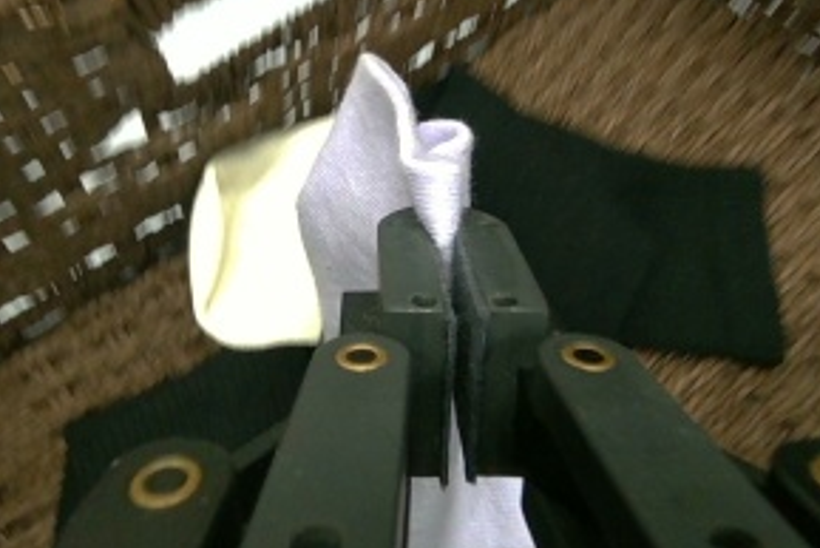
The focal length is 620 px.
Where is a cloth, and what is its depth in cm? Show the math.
Location: (256, 308)
Opposite edges: (251, 348), (262, 138)
Apparent size = √((262 − 251)² + (348 − 138)²) = 210 px
Actual size ≈ 7.2 cm
Distance from the camera = focal length × actual size / apparent size = 620 × 7.2 / 210 = 21.3 cm
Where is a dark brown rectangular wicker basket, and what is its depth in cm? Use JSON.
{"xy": [724, 24], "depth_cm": 26.5}
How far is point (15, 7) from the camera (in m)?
0.138
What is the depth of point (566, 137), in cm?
21.2
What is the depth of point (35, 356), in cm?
20.6
